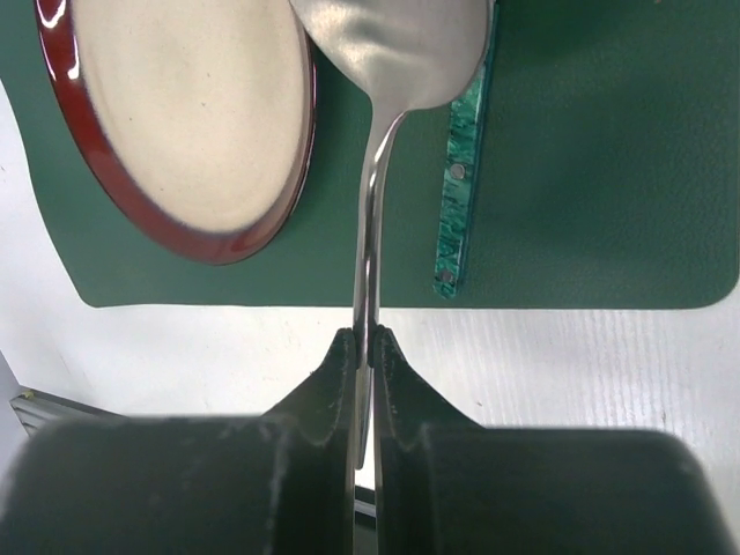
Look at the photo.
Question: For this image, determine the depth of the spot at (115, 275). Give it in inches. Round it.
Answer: 14

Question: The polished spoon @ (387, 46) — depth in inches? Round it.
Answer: 3

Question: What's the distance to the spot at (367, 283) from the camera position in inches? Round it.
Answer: 5

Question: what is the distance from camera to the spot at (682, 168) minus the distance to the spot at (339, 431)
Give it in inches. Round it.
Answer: 3

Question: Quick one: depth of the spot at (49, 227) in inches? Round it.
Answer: 15

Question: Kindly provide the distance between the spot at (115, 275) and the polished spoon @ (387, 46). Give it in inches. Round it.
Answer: 14

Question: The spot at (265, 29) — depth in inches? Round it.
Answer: 8

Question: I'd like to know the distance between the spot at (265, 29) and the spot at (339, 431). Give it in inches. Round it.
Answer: 7

